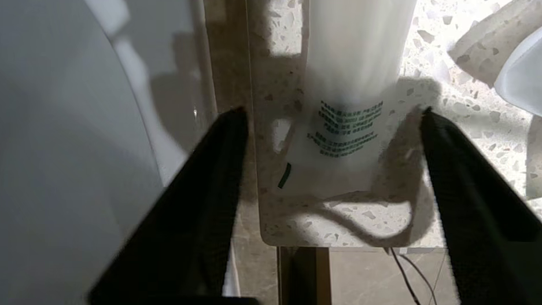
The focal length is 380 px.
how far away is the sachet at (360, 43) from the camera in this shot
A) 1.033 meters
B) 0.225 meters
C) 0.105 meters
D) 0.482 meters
C
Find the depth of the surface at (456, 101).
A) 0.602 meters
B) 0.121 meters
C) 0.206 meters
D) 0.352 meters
B
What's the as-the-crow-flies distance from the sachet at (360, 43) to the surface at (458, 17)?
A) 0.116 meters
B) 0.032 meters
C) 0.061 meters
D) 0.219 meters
B
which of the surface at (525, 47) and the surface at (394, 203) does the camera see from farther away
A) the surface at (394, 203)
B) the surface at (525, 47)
A
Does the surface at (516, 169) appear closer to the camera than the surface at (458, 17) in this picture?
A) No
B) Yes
A
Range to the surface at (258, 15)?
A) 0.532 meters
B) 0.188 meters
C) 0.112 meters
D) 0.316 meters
C
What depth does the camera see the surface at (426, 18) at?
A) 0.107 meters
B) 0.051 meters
A
